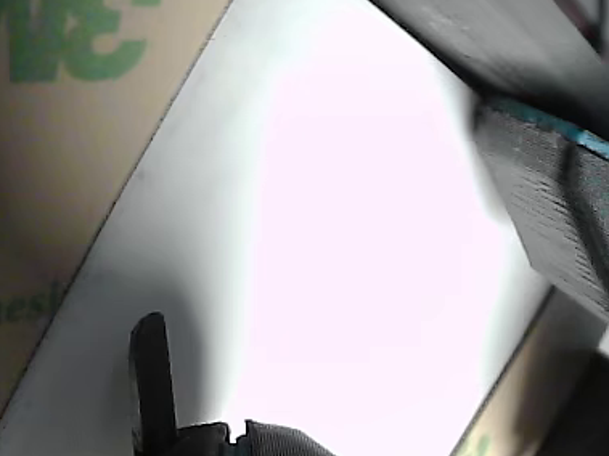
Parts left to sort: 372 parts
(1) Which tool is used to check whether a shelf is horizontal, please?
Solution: A spirit level
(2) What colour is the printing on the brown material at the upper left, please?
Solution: The printing there is green.
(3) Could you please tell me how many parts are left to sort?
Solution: 372 parts
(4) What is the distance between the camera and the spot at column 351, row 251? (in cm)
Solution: 14 cm.
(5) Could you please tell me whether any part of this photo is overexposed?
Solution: Yes, the middle of the photo is washed out by very bright light.
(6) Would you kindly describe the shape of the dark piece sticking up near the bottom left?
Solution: It is a long, narrow bar with a rounded tip.
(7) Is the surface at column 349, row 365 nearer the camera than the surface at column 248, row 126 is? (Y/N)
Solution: N.
